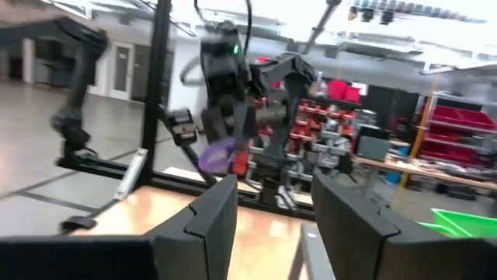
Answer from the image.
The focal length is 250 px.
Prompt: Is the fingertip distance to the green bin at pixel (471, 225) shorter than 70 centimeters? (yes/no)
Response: yes

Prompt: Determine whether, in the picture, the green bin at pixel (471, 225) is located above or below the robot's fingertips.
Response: below

